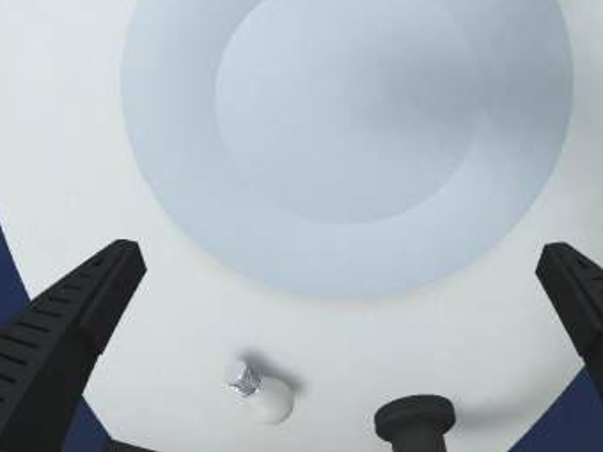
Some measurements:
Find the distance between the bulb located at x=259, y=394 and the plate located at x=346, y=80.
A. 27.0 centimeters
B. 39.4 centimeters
A
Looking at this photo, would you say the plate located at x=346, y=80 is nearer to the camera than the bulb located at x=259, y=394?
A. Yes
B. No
A
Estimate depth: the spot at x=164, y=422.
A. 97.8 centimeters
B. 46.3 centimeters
B
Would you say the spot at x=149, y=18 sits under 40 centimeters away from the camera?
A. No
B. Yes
B
